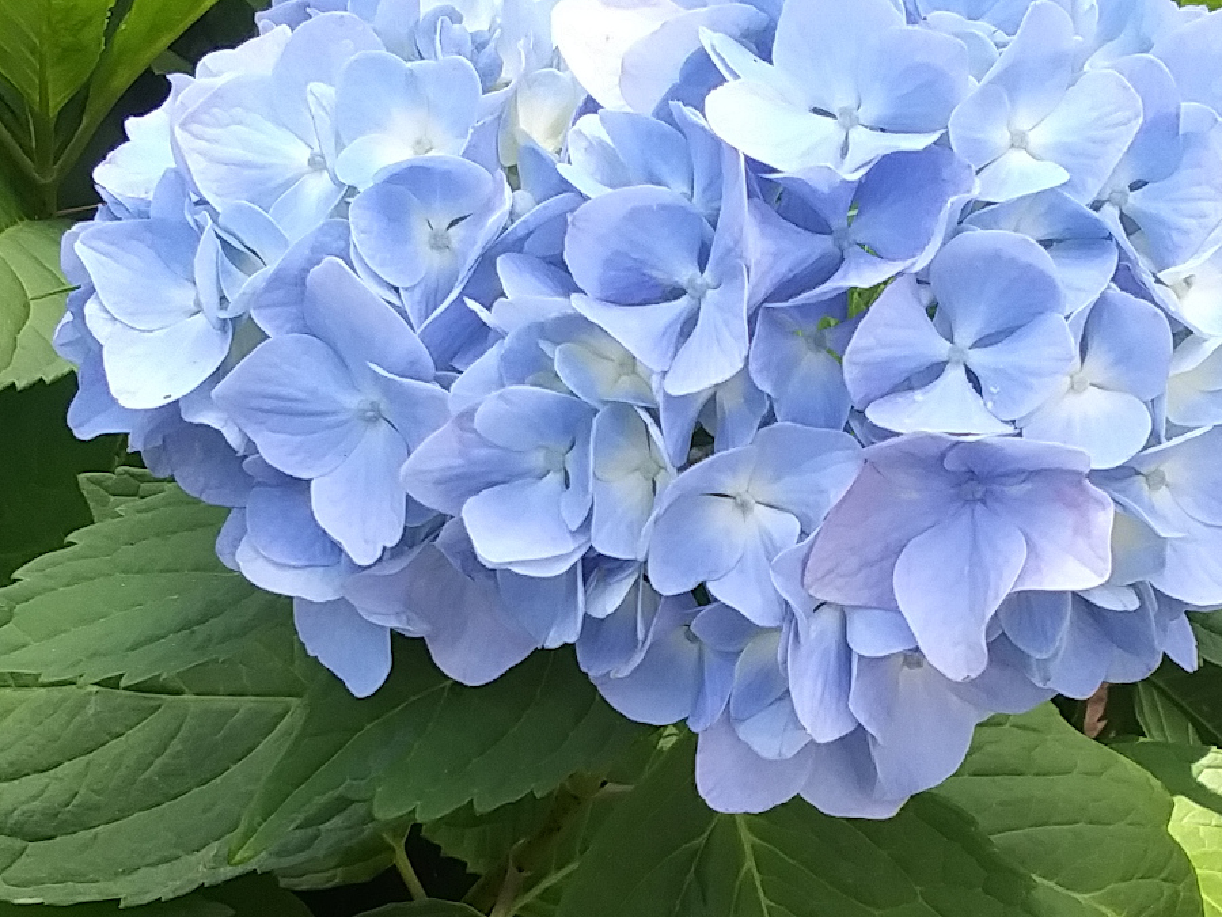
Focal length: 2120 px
Need depth of pixel <843, 156> from the camera. Measure in cm. No need to be exact. Use a full sentence.
In camera coordinates, pixel <843, 156> has a depth of 32 centimetres.
Checking: how far is the hydrangea leaf near <435, 746> from my camera right now? Measure in cm. No need to be exact. Use a full sentence.
The depth at the hydrangea leaf near <435, 746> is 35 centimetres.
Is the separation between pixel <478, 242> and the camera under 79 centimetres?
yep
Find the depth of pixel <689, 177>. Measure in cm. No need to be exact. Use a full sentence.
The depth at pixel <689, 177> is 32 centimetres.
Looking at this photo, what's the depth of pixel <1184, 33>? Measure in cm. No need to be exact. Use a full sentence.
The range from the camera to pixel <1184, 33> is 33 centimetres.
Measure the straight-line distance from the hydrangea leaf near <435, 746> to pixel <1184, 33>. Measure in cm. No need to be exact. Tell me briefly.
Straight-line distance, the hydrangea leaf near <435, 746> to pixel <1184, 33>: 17 centimetres.
